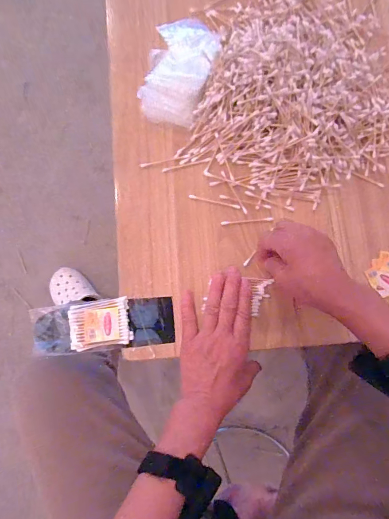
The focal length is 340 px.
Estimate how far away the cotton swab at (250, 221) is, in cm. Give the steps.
Edges: (220, 223), (273, 219)
True size ≈ 7.3 cm
Size in the image = sqrt((273 - 220)^2 + (223 - 219)^2) = 53 px
Depth = focal length * true size / size in the image = 340 * 7.3 / 53 = 46.8 cm
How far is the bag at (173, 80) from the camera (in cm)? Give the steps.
Edges: (194, 18), (162, 122)
True size ≈ 15.7 cm
Size in the image = sqrt((194 - 162)^2 + (122 - 18)^2) = 109 px
Depth = focal length * true size / size in the image = 340 * 15.7 / 109 = 49.0 cm
